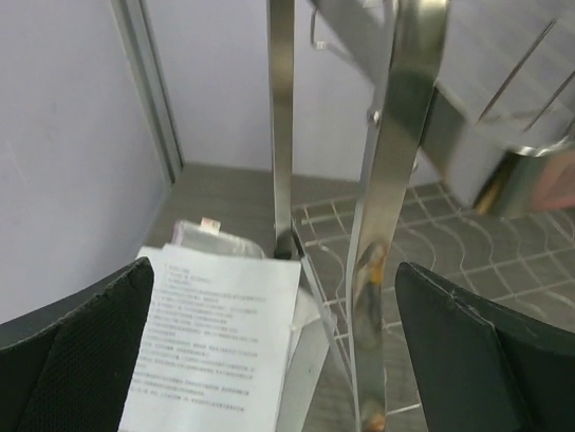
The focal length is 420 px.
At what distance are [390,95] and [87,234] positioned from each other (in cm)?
42.3

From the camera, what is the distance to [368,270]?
221 mm

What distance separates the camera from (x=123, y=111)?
0.51 metres

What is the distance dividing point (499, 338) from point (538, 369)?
0.01m

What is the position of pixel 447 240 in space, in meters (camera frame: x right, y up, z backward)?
(0.197, -0.030, -0.509)

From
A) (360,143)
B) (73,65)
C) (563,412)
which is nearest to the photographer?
(563,412)

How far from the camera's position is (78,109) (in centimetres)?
43.0

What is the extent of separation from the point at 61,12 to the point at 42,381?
416 mm

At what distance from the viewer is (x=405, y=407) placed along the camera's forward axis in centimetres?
40.6

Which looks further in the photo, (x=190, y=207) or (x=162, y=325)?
(x=190, y=207)

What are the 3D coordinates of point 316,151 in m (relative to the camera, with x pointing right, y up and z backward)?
(0.043, 0.095, -0.620)

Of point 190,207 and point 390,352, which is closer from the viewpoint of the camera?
point 390,352

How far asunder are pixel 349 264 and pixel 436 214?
0.34m

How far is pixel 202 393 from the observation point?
42.7 centimetres

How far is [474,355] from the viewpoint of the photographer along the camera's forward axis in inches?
3.68

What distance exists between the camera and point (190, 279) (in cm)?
51.3

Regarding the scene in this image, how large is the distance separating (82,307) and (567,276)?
54.0 centimetres

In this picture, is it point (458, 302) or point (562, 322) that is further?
point (562, 322)

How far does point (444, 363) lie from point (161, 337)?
0.41m

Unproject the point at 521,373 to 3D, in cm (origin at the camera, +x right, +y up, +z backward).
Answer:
(4.3, -2.9, -7.6)

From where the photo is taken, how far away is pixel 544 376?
69 mm

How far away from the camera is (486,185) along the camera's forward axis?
0.461 ft

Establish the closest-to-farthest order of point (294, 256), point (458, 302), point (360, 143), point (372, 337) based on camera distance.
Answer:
point (458, 302) → point (372, 337) → point (294, 256) → point (360, 143)
